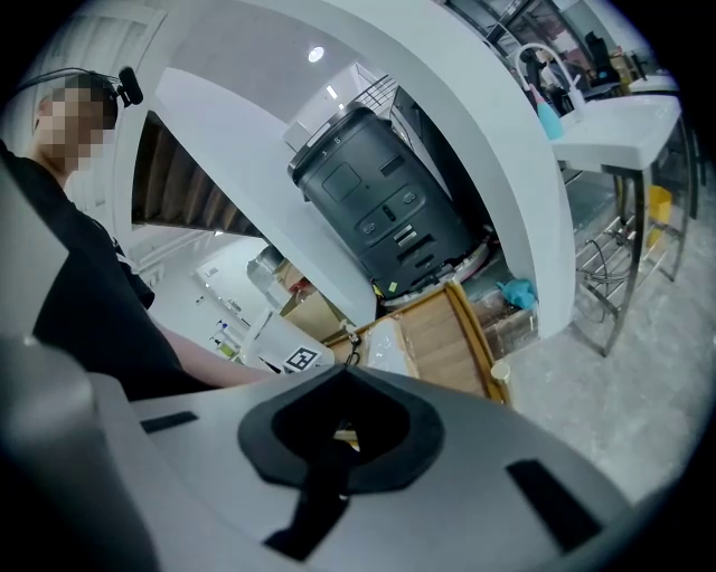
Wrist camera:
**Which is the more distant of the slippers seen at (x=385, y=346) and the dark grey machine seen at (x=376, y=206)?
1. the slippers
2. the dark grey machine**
2

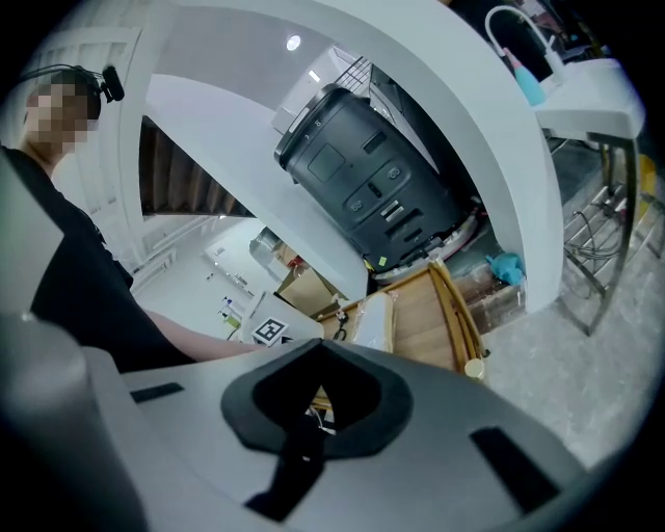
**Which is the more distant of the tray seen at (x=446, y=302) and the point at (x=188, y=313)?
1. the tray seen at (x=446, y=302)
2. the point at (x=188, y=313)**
2

